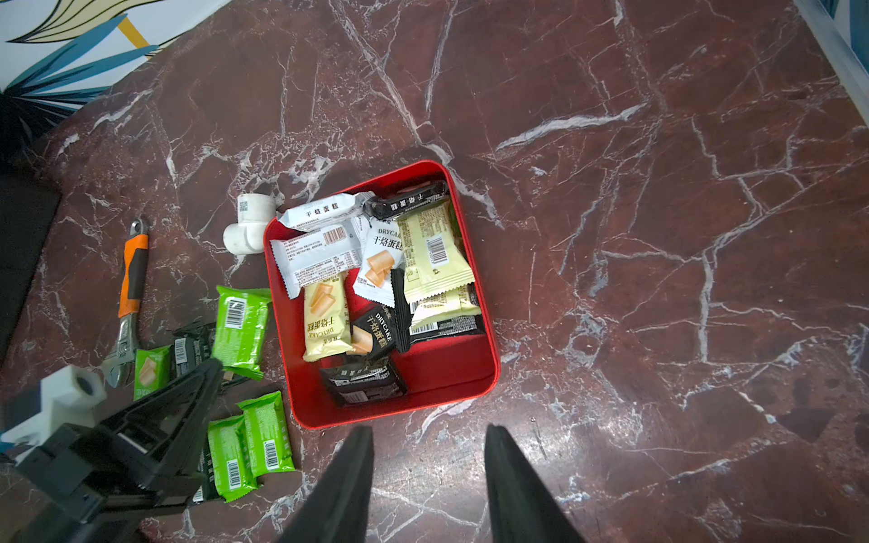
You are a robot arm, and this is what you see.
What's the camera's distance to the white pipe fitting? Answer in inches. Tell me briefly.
About 12.9 inches from the camera.
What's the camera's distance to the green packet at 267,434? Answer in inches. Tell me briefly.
About 12.8 inches from the camera.
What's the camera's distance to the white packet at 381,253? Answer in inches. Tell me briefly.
About 11.2 inches from the camera.
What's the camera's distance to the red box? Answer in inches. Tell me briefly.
About 11.5 inches from the camera.
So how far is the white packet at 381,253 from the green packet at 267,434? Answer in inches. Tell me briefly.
Estimated: 8.8 inches.
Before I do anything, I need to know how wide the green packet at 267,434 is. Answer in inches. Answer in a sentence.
I'd put it at 1.8 inches.
